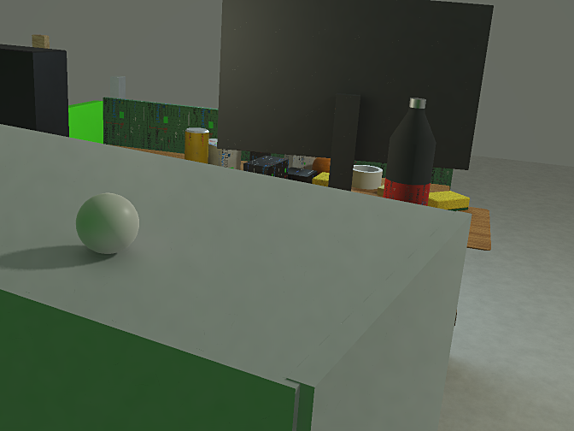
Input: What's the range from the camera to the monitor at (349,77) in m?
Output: 1.44 metres
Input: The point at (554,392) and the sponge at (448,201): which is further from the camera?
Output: The point at (554,392)
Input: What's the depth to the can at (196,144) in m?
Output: 1.77 metres
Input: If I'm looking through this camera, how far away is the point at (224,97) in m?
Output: 1.48 metres
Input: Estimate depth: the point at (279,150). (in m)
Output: 1.51 metres
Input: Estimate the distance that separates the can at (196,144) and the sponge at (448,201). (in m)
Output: 0.70 metres
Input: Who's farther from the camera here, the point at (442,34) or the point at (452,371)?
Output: The point at (452,371)
